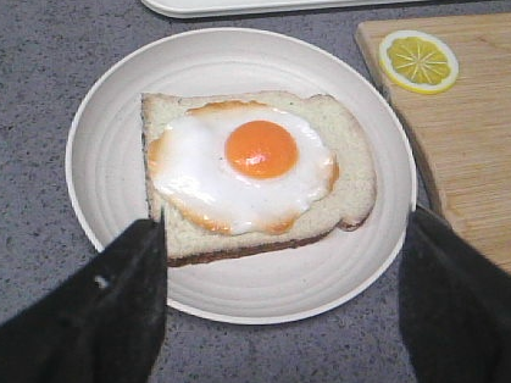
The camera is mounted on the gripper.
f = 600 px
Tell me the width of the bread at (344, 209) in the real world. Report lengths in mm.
roughly 133 mm
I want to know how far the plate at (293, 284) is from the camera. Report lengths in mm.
roughly 320 mm
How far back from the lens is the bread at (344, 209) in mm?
roughly 339 mm
